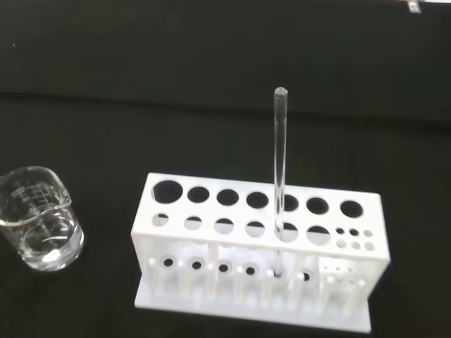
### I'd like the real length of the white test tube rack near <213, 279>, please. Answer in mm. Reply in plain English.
The longest side of the white test tube rack near <213, 279> is approximately 226 millimeters.

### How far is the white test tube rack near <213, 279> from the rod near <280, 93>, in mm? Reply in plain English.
The rod near <280, 93> lies at a distance from the white test tube rack near <213, 279> of about 206 millimeters.

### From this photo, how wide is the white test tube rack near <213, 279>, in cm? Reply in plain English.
The true width of the white test tube rack near <213, 279> is 13.2 centimeters.

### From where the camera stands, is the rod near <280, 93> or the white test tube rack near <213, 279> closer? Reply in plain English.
Of the rod near <280, 93> and the white test tube rack near <213, 279>, the camera is closer to the rod.

